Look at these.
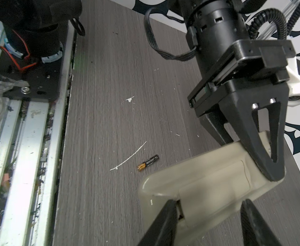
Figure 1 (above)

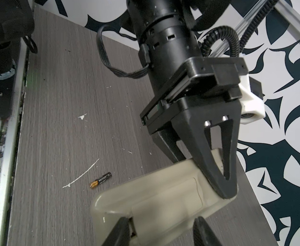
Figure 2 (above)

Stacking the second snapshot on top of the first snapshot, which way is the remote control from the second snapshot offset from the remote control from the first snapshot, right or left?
Left
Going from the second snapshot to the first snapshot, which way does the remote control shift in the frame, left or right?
Right
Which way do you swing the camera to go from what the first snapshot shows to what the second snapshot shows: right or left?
Right
